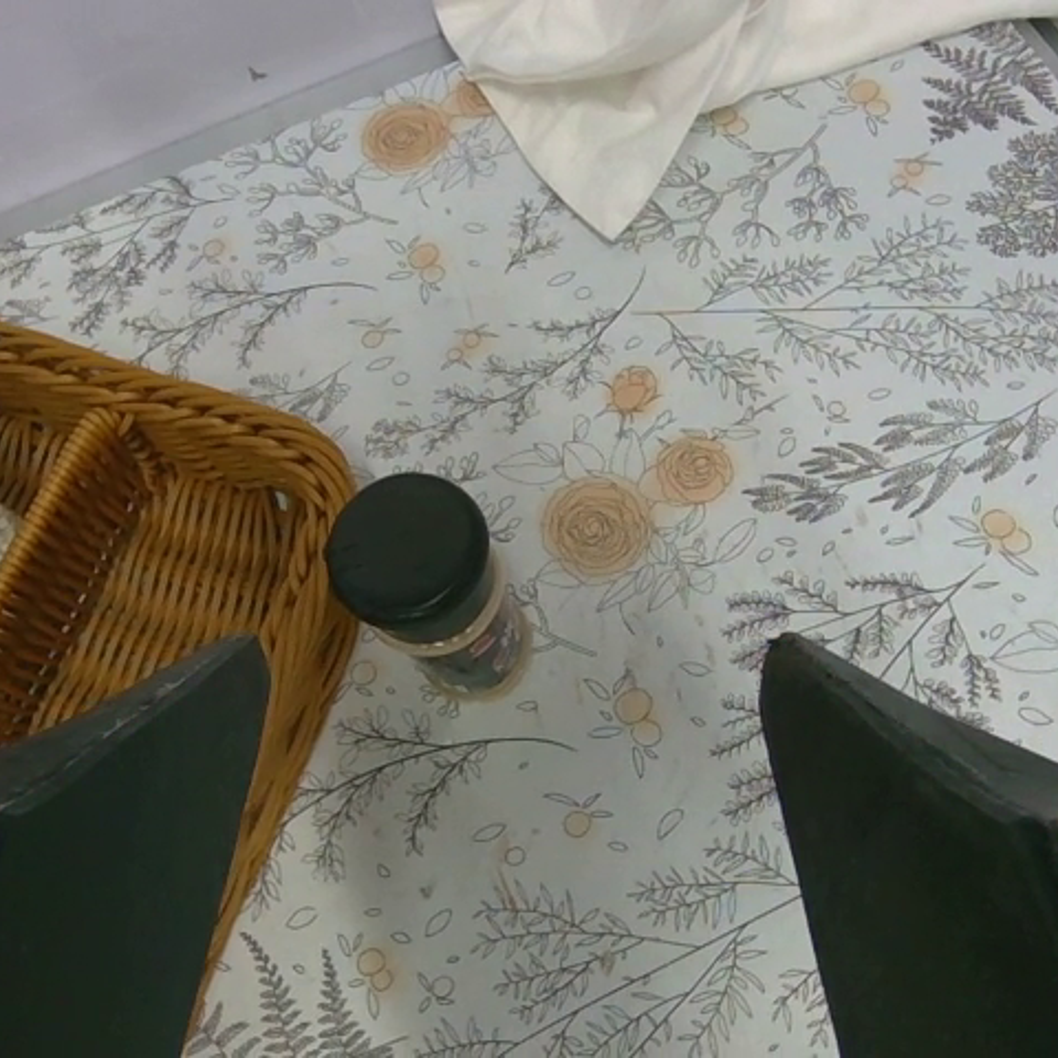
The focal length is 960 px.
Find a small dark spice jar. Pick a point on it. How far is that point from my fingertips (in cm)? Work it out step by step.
Where the fingertips would meet: at (508, 657), depth ≈ 14.9 cm
Small dark spice jar: at (417, 578), depth ≈ 23.2 cm
Ahead = object depth − fingertip depth = 23.2 − 14.9 = 8.3 cm
Right of the fingertips ≈ -2.3 cm
Down from the fingertips ≈ -0.9 cm
Total distance = √(ahead² + right² + down²) = √(8.3² + (-2.3)² + (-0.9)²) = 8.7 cm
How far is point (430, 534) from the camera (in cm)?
23.6
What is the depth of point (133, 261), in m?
0.413
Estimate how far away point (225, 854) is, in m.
0.130
